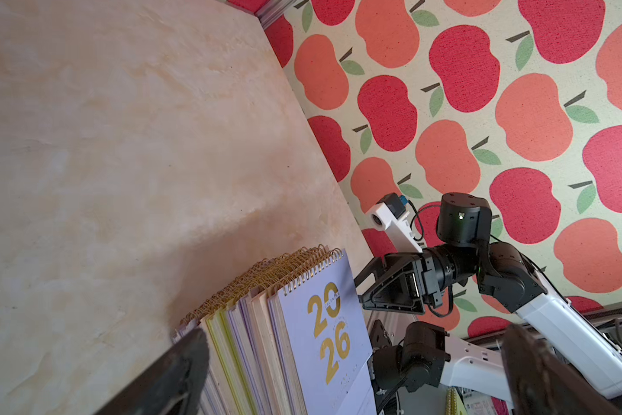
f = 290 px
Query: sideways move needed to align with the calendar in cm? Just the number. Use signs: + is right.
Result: -3.3
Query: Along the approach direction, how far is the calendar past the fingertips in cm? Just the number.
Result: 16.0
